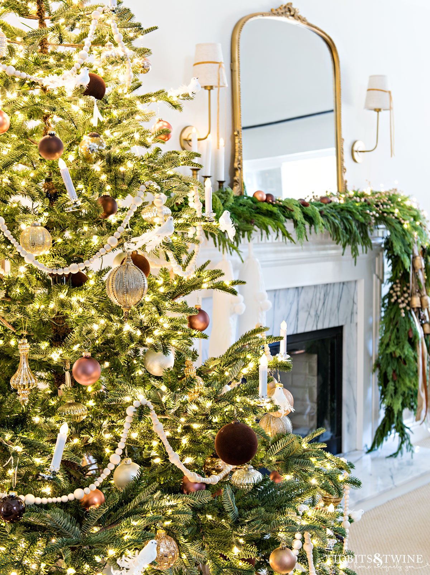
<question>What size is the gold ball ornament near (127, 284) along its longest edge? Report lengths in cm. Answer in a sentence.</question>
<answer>The longest side of the gold ball ornament near (127, 284) is approximately 12.4 cm.</answer>
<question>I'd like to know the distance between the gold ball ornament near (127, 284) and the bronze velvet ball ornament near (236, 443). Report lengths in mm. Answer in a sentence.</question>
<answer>The direct distance between the gold ball ornament near (127, 284) and the bronze velvet ball ornament near (236, 443) works out to 384 mm.</answer>
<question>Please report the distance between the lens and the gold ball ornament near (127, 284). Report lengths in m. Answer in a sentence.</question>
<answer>The range from the camera to the gold ball ornament near (127, 284) is 1.762 m.</answer>
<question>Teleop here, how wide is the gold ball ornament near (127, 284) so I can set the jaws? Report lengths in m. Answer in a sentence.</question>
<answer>The gold ball ornament near (127, 284) has a width of 0.084 m.</answer>
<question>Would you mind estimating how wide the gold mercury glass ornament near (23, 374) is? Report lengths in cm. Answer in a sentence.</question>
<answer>The gold mercury glass ornament near (23, 374) has a width of 4.8 cm.</answer>
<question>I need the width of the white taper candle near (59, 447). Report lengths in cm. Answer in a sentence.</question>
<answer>The width across the white taper candle near (59, 447) works out to 1.6 cm.</answer>
